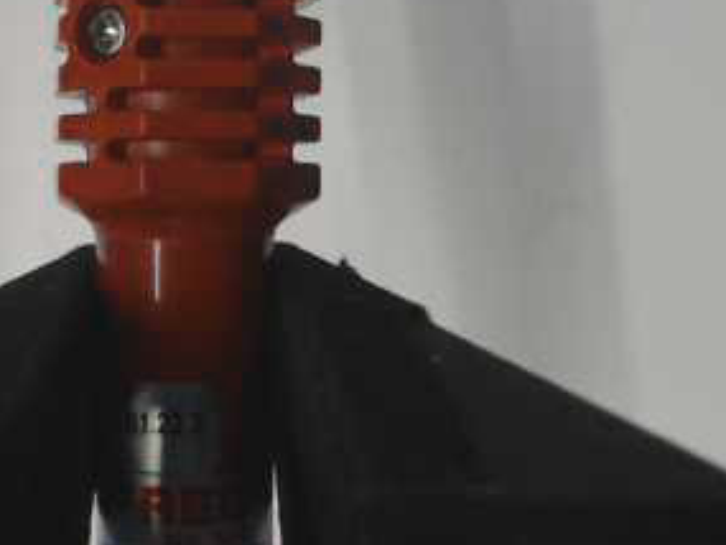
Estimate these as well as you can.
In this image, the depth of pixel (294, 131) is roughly 149 millimeters.
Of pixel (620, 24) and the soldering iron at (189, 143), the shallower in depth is the soldering iron at (189, 143).
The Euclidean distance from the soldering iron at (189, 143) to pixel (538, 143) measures 81 millimeters.
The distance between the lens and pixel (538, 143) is 215 millimeters.
